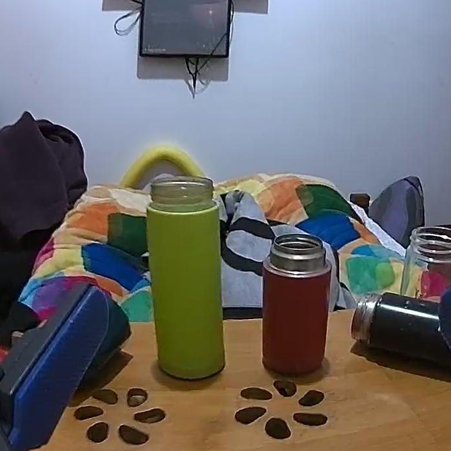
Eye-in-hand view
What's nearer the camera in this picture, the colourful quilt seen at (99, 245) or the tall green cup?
the tall green cup
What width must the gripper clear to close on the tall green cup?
2.4 inches
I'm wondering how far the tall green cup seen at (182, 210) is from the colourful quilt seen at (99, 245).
23.0 inches
